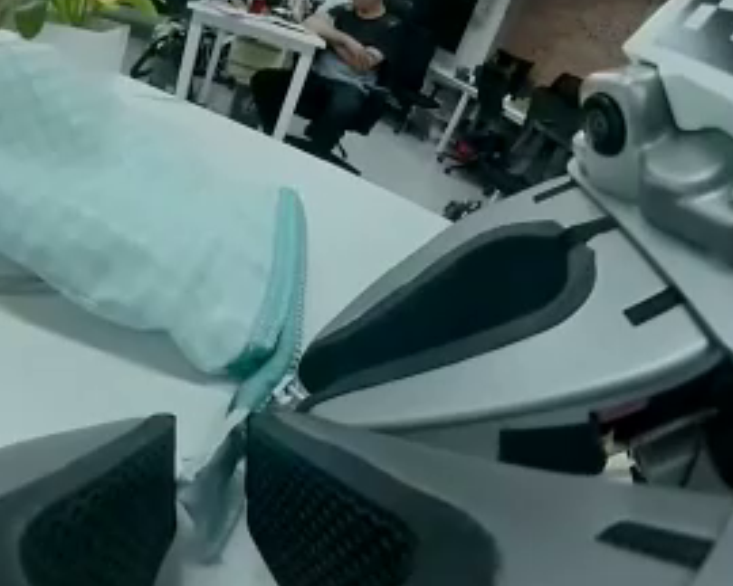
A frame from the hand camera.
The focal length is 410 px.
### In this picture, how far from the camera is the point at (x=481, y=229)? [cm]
15 cm

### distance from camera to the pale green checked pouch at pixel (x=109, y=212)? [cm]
13 cm

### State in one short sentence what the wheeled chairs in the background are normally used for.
They are used for sitting on, usually while working at a desk.

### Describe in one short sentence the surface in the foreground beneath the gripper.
It is a smooth, plain white tabletop.

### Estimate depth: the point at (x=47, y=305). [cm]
12 cm

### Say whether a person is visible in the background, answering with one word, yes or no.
Yes

